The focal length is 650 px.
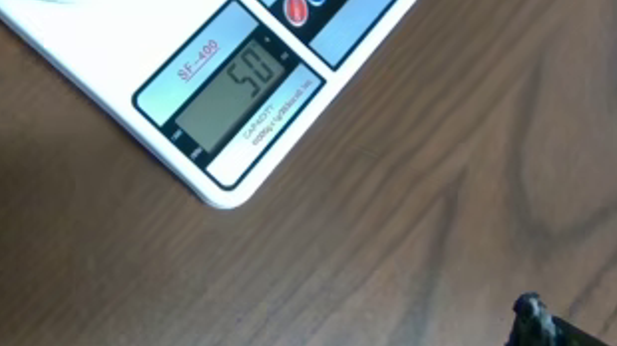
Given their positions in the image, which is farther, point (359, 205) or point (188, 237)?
point (359, 205)

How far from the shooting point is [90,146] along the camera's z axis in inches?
10.26

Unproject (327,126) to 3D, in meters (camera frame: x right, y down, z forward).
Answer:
(0.007, -0.021, 0.293)

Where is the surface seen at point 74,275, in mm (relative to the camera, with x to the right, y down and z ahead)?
(-92, 40, 246)

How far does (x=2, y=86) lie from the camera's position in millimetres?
256

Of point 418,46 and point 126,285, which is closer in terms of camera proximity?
point 126,285

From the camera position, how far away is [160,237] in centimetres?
25.9

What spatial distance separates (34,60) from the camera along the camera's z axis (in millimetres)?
263

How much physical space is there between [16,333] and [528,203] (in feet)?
0.740

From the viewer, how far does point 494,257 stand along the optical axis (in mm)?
299

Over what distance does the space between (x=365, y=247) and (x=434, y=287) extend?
0.033 m

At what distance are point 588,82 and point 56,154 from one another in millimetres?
257

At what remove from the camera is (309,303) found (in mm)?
271

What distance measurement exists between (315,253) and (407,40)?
11.4cm

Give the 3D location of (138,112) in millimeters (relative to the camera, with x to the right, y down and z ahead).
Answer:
(-68, -24, 250)

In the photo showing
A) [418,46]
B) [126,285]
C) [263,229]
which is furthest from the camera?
[418,46]

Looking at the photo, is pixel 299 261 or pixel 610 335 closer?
pixel 299 261

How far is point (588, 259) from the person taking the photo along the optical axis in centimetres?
31.2

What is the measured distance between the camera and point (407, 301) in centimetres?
28.2

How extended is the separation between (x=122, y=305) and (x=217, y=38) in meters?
0.115

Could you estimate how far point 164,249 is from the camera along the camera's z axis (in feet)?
0.849

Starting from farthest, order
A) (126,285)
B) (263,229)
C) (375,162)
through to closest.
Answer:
(375,162), (263,229), (126,285)

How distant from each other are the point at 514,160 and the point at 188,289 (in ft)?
0.530
